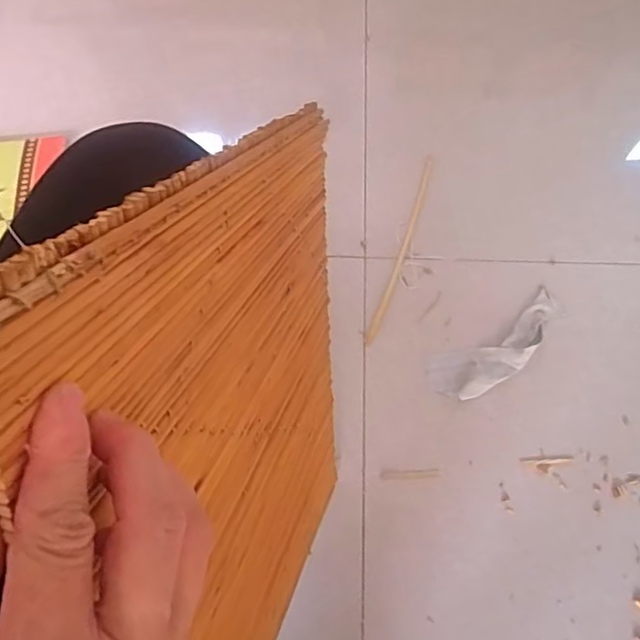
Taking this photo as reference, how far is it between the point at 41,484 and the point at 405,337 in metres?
0.607

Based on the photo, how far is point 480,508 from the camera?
2.098 ft

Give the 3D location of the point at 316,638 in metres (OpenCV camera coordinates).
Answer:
(-0.004, 0.346, 0.592)

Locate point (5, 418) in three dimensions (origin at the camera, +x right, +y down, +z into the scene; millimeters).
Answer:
(-85, 27, 147)

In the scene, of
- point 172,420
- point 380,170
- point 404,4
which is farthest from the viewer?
point 404,4

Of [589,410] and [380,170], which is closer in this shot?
[589,410]

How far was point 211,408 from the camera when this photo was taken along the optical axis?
0.300m

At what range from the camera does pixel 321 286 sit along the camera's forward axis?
0.523m

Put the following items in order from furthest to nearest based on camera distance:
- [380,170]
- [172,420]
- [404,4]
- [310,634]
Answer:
1. [404,4]
2. [380,170]
3. [310,634]
4. [172,420]

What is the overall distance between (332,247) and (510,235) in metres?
0.258

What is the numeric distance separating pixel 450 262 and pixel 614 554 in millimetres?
406

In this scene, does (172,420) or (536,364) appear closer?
(172,420)

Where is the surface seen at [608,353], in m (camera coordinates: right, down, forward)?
(0.375, 0.044, 0.709)

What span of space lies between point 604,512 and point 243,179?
1.903 ft

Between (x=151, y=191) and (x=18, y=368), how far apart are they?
0.101 metres

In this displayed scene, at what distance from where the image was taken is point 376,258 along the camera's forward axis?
0.775 m

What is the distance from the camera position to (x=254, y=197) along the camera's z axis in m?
0.327

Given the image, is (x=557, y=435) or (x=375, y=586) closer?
(x=375, y=586)

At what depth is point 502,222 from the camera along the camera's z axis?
803 mm

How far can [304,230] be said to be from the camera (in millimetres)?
451

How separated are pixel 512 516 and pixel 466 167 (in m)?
0.517

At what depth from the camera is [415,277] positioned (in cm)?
76.1

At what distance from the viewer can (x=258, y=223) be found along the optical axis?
1.118ft
